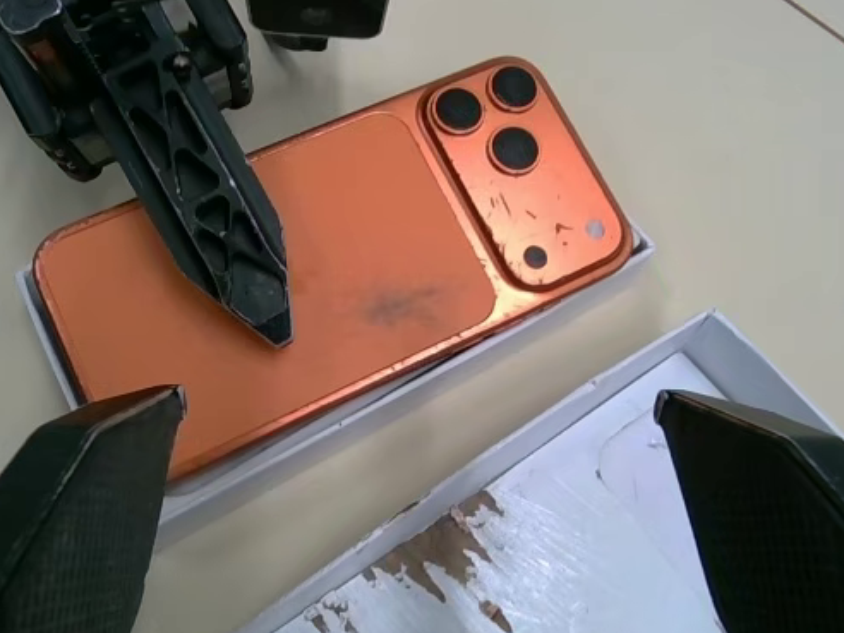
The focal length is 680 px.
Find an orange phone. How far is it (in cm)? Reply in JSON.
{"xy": [448, 208], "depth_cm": 19.5}
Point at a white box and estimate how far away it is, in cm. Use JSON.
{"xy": [198, 498], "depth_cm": 17.6}
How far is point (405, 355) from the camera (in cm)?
18.2
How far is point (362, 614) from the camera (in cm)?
16.9
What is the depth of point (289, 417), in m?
0.172
